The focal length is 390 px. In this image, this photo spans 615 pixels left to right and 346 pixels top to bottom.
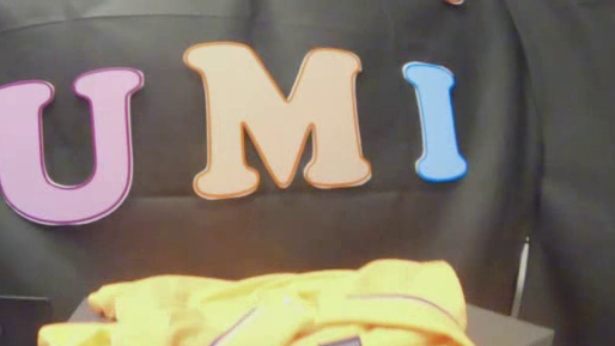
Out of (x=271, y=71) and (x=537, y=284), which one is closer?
(x=271, y=71)

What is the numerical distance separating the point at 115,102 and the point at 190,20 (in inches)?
8.59

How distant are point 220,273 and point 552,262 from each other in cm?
92.9

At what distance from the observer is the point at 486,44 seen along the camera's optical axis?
37.99 inches

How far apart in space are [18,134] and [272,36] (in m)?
0.492

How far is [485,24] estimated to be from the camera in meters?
0.991

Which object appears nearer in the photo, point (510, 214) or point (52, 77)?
point (52, 77)

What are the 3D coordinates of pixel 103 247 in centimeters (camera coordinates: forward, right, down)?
(57.3, -33.4, 13.6)

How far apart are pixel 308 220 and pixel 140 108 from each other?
0.361 metres

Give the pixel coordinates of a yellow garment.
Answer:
[266, 335]

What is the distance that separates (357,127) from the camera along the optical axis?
2.392 feet

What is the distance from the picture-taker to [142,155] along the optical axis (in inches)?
23.42

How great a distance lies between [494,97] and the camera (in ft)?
3.058

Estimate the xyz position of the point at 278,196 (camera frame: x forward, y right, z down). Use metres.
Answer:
(0.666, -0.049, 0.046)

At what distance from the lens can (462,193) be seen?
0.838m

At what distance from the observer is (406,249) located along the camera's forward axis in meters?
0.766

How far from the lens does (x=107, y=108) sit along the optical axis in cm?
57.8

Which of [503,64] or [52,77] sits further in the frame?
[503,64]
